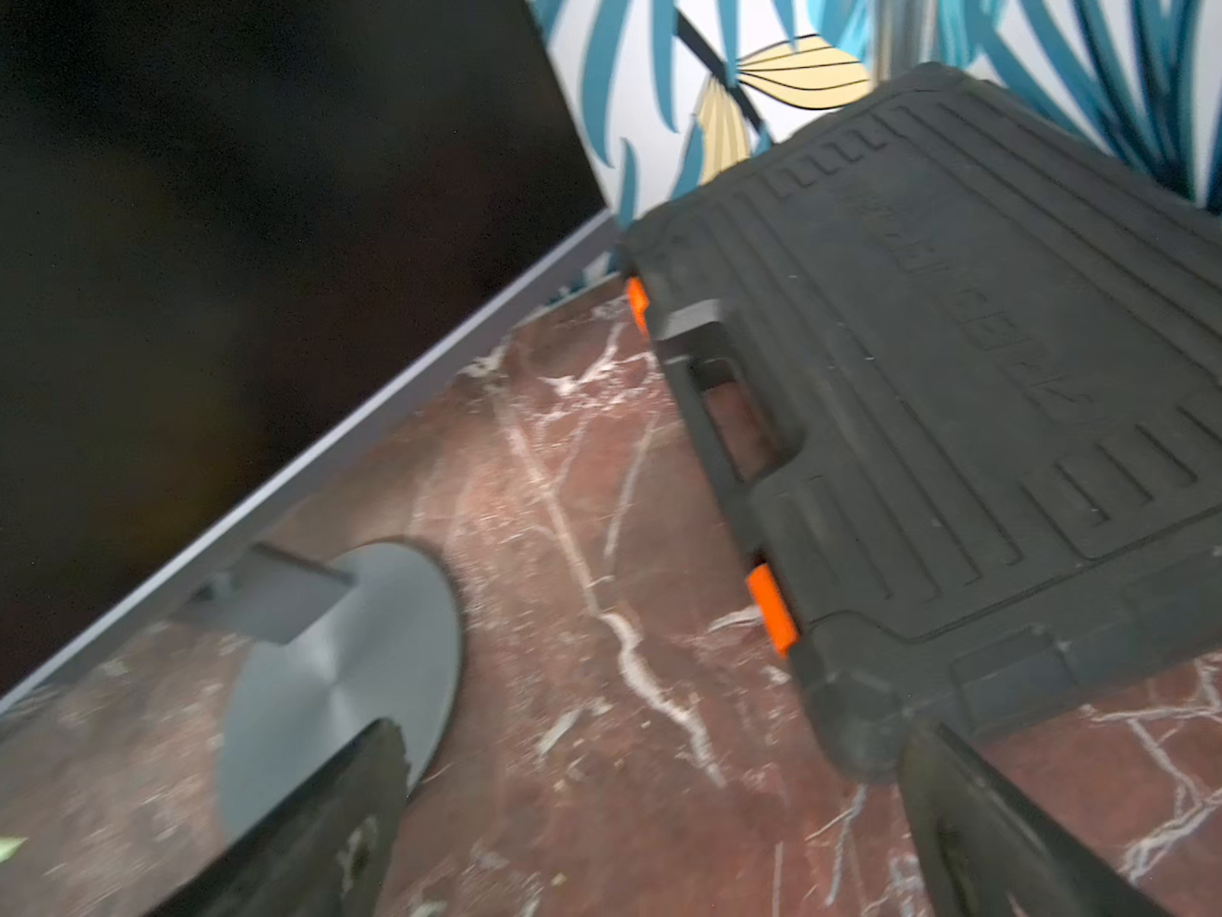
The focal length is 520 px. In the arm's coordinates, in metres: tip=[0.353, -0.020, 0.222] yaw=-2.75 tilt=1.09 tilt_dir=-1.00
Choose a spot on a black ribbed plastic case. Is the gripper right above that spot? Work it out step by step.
Black ribbed plastic case: at (1042, 357)
Spot straight below the gripper: (791, 798)
Offset right in the image ≈ 0.149 m
Offset up in the image ≈ 0.159 m
Image right, in the arm's axes = (cos(yaw), sin(yaw)) = (cos(-2.75), sin(-2.75)) = (-0.924, -0.382)
Image up, in the arm's axes = (-sin(yaw), cos(yaw)) = (0.382, -0.924)
Move = offset right · image right + offset up · image up = 0.149 · (-0.924, -0.382) + 0.159 · (0.382, -0.924) = (-0.077, -0.204) m
Target = tip + move = (0.353, -0.020) + (-0.077, -0.204) = (0.276, -0.224) m
Length of the move = √((-0.077)² + (-0.204)²) = 0.218 m
Lined up (within 0.02 m)? 0.218 ≥ 0.02, so no
